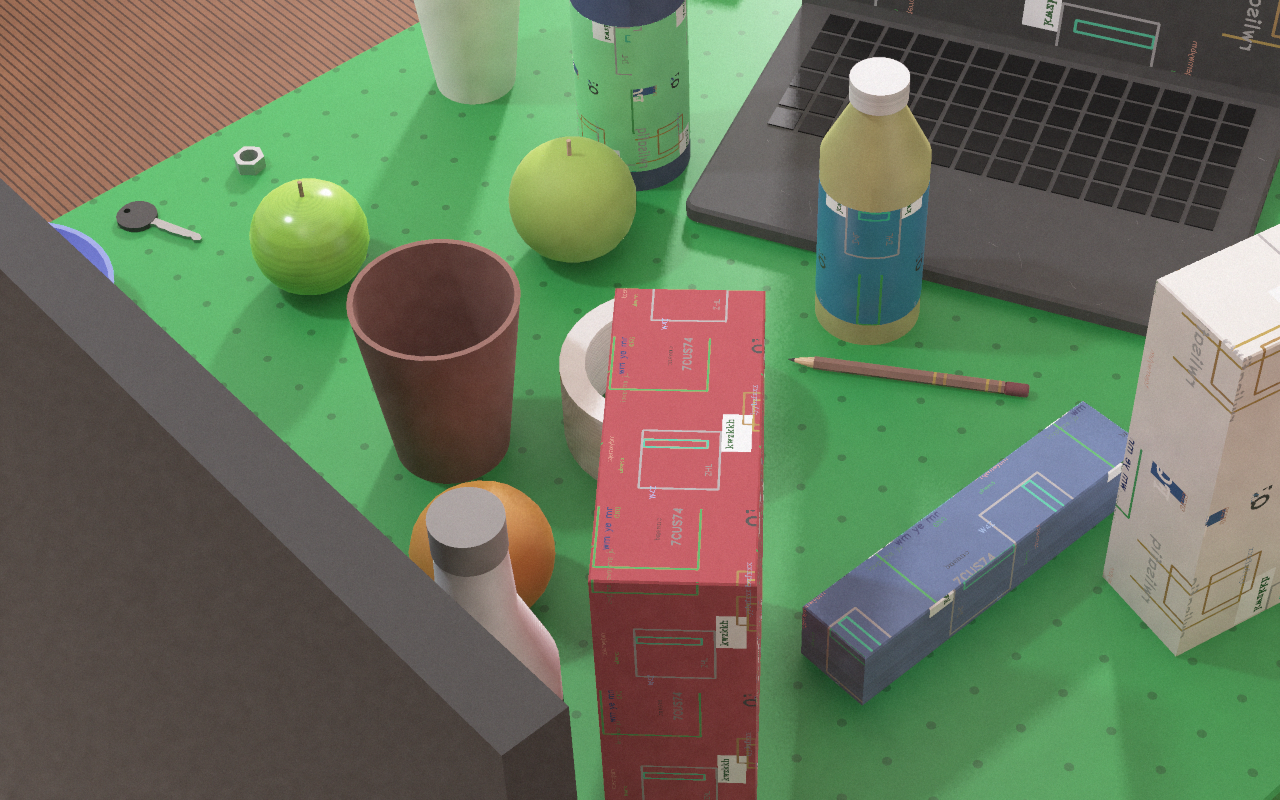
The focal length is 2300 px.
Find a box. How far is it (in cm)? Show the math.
Location: (680, 546)
Endpoints: (592, 543), (762, 545)
Span in pixels = √((762 − 592)² + (545 − 543)²) = 170 px
Real span ≈ 6.5 cm
Depth = focal length × real span ÷ span in pixels = 2300 × 6.5 ÷ 170 = 87.9 cm
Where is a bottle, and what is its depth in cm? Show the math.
Location: (872, 210)
Endpoints: (818, 198), (927, 203)
Span in pixels = √((927 − 818)² + (203 − 198)²) = 109 px
Real span ≈ 5.6 cm
Depth = focal length × real span ÷ span in pixels = 2300 × 5.6 ÷ 109 = 118.2 cm
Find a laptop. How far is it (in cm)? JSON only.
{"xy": [1030, 139], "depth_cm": 133.1}
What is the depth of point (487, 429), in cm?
115.6
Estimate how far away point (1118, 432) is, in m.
1.14
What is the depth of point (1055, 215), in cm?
128.7
